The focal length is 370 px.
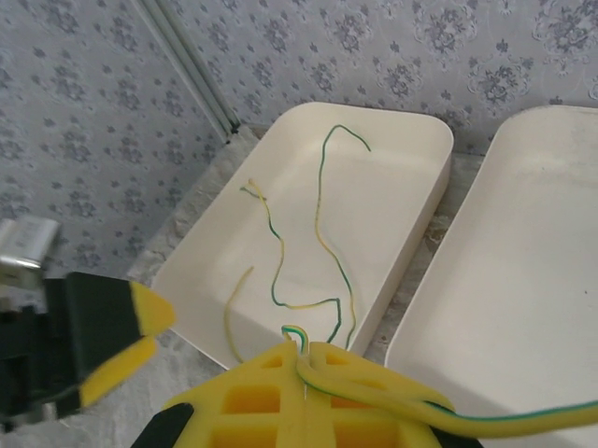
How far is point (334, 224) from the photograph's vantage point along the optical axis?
488 mm

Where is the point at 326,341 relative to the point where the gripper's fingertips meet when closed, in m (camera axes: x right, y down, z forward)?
(0.028, 0.093, 0.307)

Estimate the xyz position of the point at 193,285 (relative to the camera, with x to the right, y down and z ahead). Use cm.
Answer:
(-14.1, 8.0, 48.2)

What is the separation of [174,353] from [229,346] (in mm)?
80

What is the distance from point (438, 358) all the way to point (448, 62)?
0.33m

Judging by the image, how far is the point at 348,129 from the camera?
536 mm

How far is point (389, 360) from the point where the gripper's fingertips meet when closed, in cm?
23.1

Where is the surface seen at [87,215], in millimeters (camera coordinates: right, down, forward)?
(-333, -15, 567)

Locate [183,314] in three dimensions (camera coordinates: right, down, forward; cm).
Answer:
(-14.8, 11.4, 46.3)

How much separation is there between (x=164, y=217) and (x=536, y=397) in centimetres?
61.7

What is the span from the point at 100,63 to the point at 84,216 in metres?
0.23

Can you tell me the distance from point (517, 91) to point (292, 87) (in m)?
0.32

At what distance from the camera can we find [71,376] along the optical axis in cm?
18.8

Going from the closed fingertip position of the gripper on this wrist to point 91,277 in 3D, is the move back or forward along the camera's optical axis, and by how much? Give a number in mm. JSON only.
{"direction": "forward", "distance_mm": 115}

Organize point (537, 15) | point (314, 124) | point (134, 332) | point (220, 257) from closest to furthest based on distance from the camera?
1. point (134, 332)
2. point (537, 15)
3. point (220, 257)
4. point (314, 124)

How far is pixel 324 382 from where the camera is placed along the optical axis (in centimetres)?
7.0

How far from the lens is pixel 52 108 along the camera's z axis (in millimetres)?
493

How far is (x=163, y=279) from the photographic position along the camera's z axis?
0.44 meters

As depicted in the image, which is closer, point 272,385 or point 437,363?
point 272,385

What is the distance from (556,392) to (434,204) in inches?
8.14

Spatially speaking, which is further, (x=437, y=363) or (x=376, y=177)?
(x=376, y=177)

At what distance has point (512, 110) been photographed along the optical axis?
1.390 feet

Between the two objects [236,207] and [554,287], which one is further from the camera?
[236,207]

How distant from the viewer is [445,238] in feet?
1.12

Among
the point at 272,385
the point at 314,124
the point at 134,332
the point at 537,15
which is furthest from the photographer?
the point at 314,124

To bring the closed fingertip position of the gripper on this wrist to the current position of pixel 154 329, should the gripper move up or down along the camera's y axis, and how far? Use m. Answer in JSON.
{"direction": "down", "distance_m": 0.028}

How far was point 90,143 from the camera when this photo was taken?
1.788 ft
